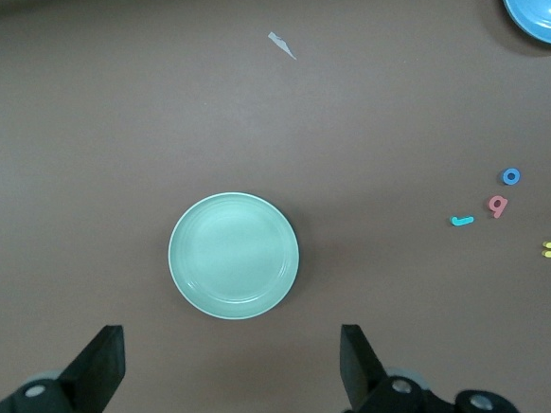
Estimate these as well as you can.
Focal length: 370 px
How far ahead of the fingertips, along the approach axis, is the green plate at 233,244?
40.7 cm
Is the gripper to the left of the green plate at 233,244 in the image? (yes/no)
No
